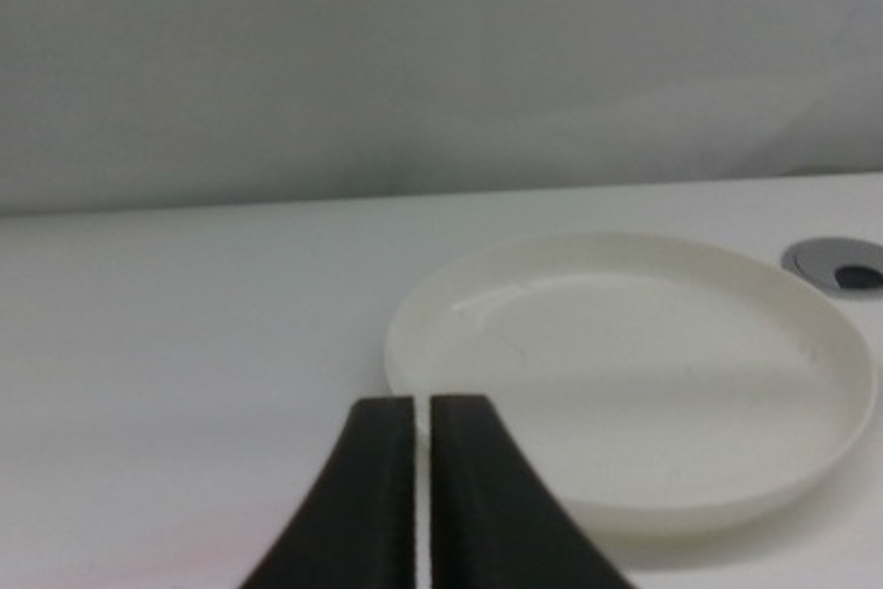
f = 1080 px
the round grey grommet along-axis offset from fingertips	14 inches
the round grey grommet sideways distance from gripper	8 inches right
